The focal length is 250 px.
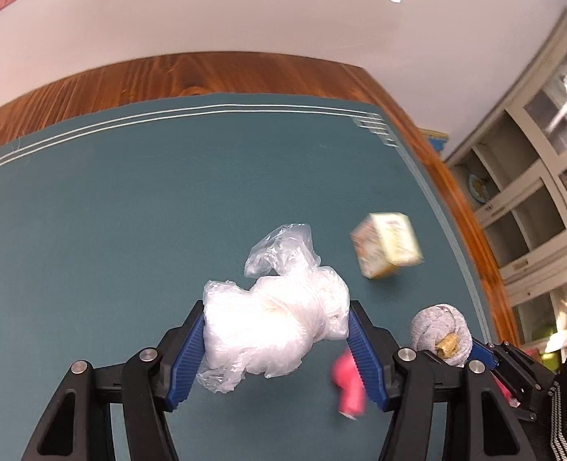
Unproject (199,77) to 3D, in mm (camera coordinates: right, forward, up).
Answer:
(-134, 339, 248)

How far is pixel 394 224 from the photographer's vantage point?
0.23 meters

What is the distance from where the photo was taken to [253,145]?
290mm

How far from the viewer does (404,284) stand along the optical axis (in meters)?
0.26

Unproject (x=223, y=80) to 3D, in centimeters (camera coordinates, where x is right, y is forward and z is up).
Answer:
(-9.5, 34.9, 24.3)

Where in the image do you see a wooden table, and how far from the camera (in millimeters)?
[151, 77], 317 millimeters

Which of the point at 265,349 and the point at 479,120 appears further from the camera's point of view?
the point at 479,120

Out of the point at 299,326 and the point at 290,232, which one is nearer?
the point at 299,326

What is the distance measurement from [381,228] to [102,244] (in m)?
0.26

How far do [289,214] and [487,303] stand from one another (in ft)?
1.12

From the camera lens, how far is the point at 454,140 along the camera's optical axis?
42.07 inches

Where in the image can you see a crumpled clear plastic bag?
(274, 319)

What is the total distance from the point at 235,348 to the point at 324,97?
425 millimetres

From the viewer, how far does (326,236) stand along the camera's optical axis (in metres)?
0.26

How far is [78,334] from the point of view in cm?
14.7

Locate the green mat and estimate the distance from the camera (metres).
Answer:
(109, 237), 0.194 metres

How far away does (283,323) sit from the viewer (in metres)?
0.10

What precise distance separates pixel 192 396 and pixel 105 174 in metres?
0.23

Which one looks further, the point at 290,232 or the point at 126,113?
the point at 126,113

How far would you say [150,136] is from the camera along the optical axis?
0.26 metres
